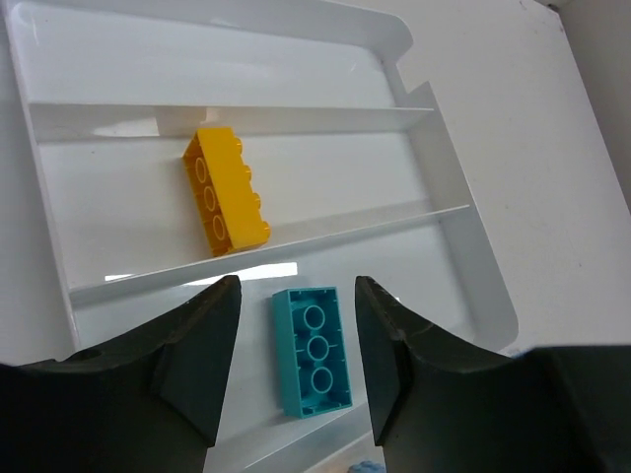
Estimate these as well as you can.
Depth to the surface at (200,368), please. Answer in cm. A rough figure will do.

Somewhere near 10 centimetres.

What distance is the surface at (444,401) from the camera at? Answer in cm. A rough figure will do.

Maybe 5 centimetres.

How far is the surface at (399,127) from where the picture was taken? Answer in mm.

Depth: 308 millimetres.

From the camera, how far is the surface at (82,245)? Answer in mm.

178 millimetres, roughly.

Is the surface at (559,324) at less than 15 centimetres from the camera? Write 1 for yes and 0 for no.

0

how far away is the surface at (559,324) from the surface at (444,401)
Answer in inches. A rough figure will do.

Roughly 15 inches.

